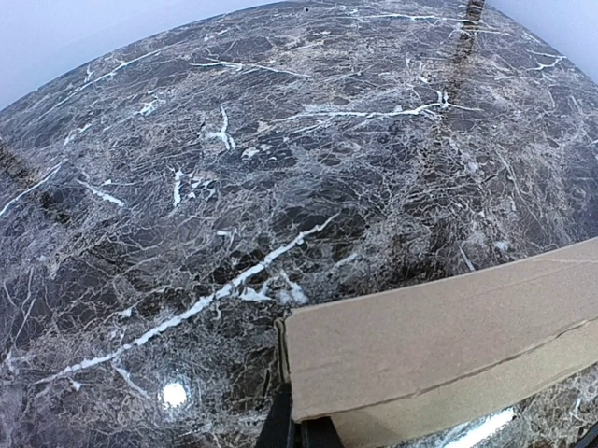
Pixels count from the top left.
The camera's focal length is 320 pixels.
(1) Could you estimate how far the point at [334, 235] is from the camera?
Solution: Its depth is about 23.0 centimetres.
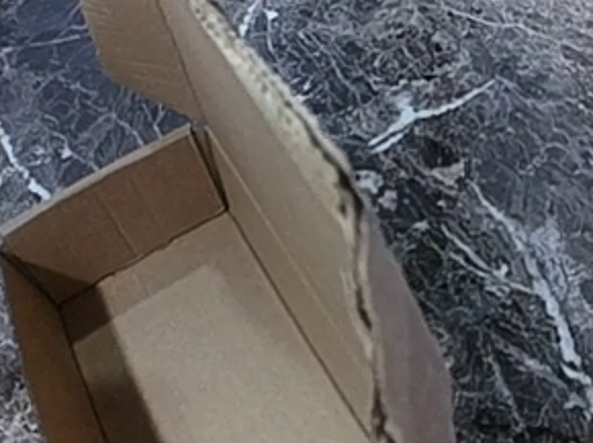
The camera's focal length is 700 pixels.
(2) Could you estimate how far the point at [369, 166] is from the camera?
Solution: Its depth is about 31.0 centimetres.
